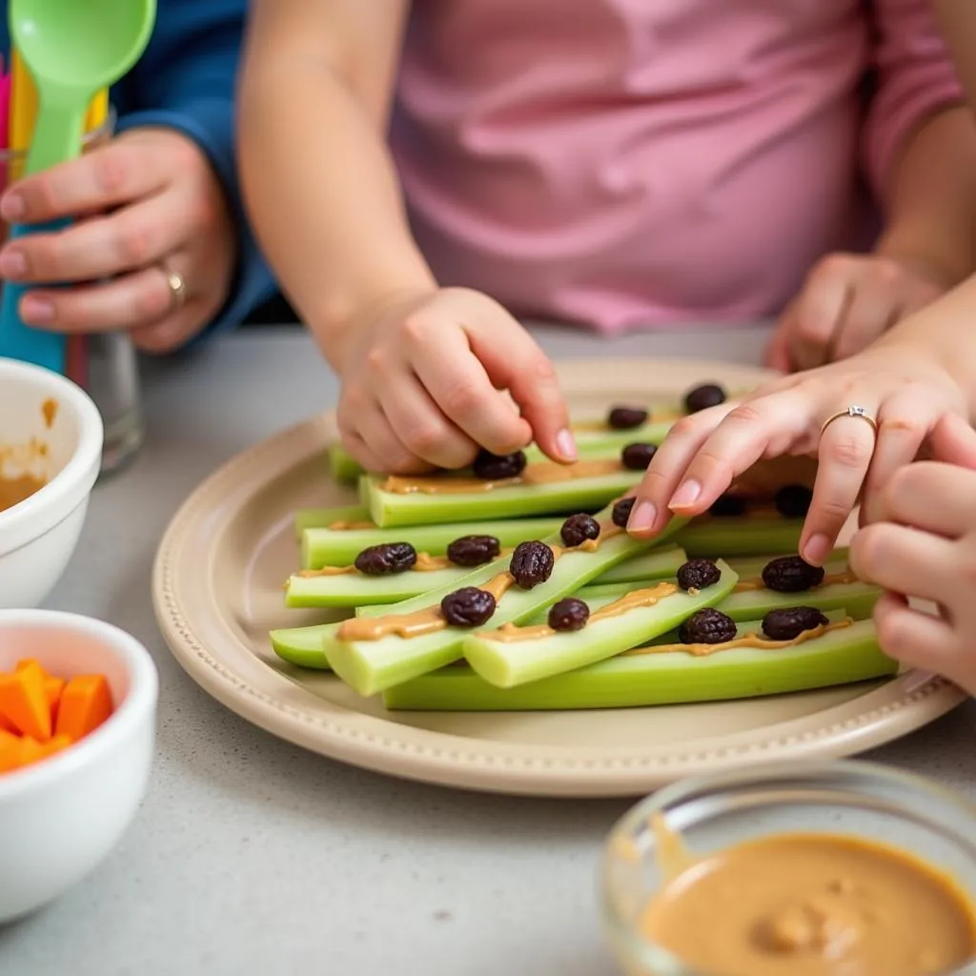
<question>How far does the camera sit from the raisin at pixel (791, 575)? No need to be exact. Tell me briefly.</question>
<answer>About 27in.</answer>
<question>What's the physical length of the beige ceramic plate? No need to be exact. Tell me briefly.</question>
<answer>10in.</answer>
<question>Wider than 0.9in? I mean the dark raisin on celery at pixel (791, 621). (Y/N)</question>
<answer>N</answer>
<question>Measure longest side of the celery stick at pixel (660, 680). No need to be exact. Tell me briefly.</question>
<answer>Estimated 6in.</answer>
